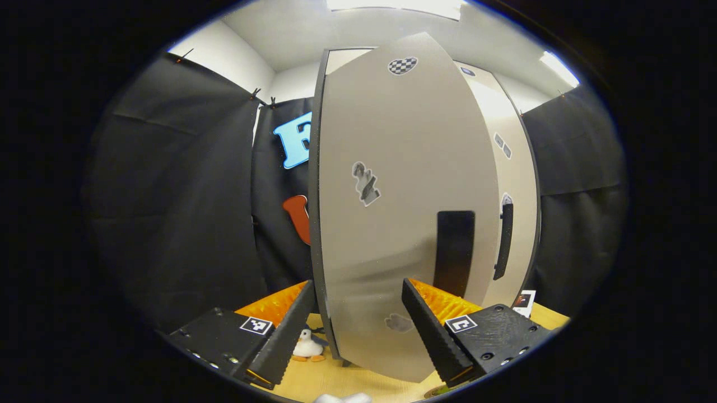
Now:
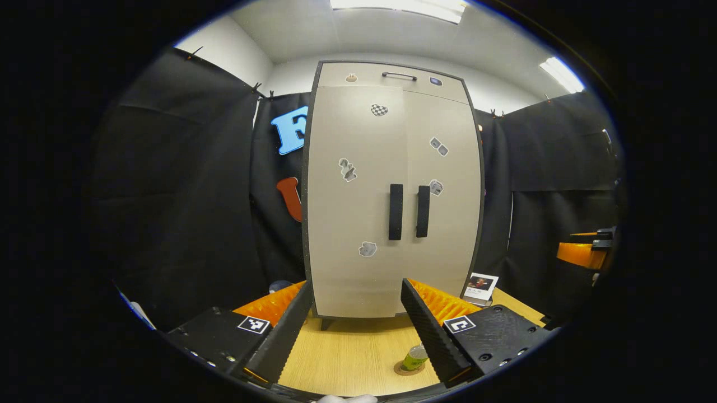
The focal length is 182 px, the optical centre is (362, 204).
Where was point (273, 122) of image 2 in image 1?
[276, 131]
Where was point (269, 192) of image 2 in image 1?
[275, 213]
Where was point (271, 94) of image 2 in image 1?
[272, 101]
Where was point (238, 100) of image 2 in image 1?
[236, 107]
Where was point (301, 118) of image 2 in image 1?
[307, 126]
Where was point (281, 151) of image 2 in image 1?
[286, 164]
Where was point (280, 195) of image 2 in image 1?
[288, 216]
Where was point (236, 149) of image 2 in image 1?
[233, 163]
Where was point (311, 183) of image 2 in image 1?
[325, 204]
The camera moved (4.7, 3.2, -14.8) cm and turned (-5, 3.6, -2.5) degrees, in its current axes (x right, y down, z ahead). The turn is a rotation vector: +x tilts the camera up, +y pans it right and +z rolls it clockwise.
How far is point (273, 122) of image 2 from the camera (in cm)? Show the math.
Same point in image 1: (276, 131)
Lens distortion: too large to triangulate
Depth: about 93.4 cm
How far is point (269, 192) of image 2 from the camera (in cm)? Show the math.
Same point in image 1: (275, 213)
Lens distortion: too large to triangulate
Depth: about 100.3 cm
